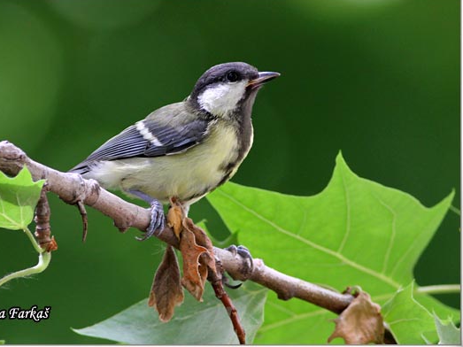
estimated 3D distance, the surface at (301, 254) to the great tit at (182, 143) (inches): 2.5
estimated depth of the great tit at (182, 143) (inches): 16.3
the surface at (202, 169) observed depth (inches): 16.0
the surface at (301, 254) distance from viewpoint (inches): 15.4
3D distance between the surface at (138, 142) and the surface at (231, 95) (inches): 1.6
